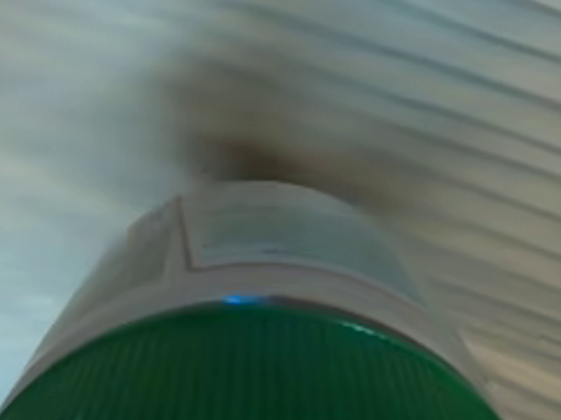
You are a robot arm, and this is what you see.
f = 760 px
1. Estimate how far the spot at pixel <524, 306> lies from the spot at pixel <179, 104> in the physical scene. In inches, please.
Around 4 inches.
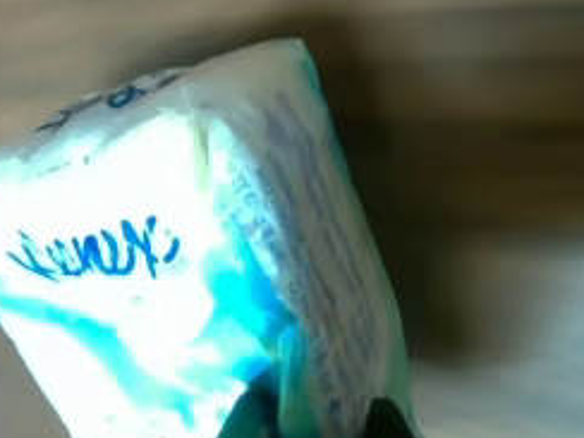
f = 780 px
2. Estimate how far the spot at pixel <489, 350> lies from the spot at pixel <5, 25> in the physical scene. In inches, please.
Around 4 inches.
